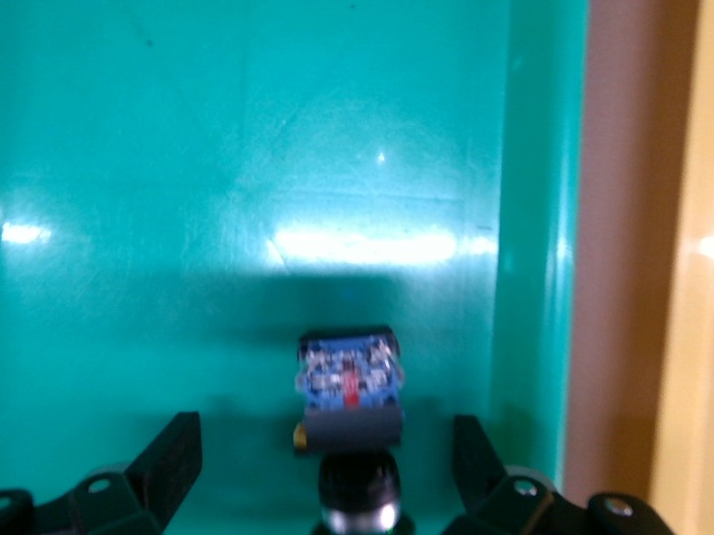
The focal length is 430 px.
(1) How far is the fingertip position from the shallow green plastic tray located at [279, 167] in centimeters?
Solution: 10.4
